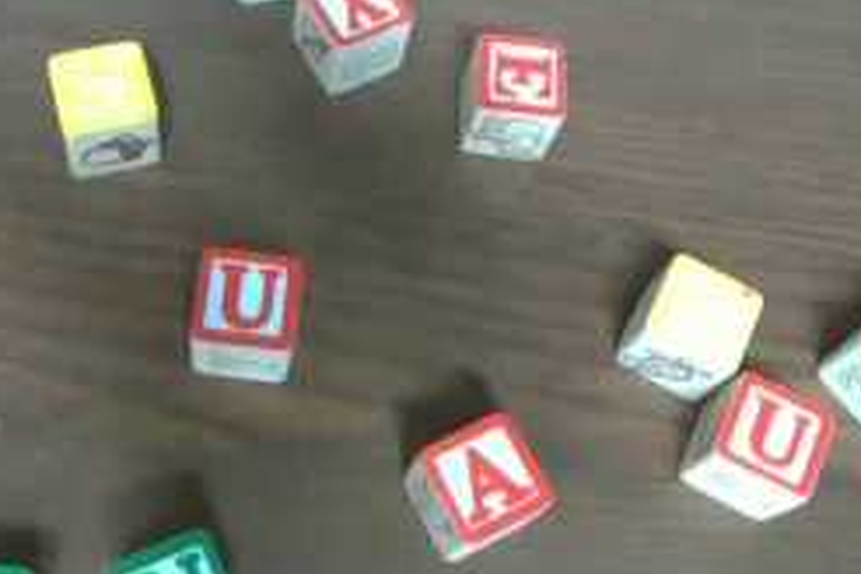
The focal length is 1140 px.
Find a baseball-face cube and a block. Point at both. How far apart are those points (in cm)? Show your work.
Baseball-face cube: pixel (358, 19), depth ≈ 38.1 cm
Block: pixel (474, 477), depth ≈ 31.9 cm
Gap in the image plane ≈ 14.3 cm
Depth gap = 38.1 - 31.9 = 6.2 cm
Distance = √(gap in the image plane² + depth gap²) = √(14.3² + 6.2²) = 15.6 cm
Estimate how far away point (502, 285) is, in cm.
37.9
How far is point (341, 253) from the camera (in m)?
0.377
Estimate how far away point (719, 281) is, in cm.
35.2
